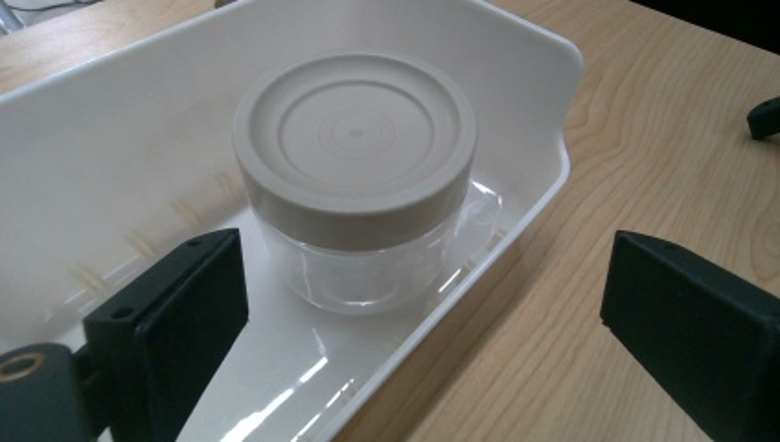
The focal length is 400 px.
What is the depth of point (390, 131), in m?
0.133
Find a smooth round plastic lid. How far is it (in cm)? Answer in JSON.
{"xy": [355, 127], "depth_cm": 13.4}
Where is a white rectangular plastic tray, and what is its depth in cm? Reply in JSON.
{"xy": [120, 179], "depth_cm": 16.8}
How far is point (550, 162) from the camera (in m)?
0.182
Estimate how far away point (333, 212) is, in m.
0.108
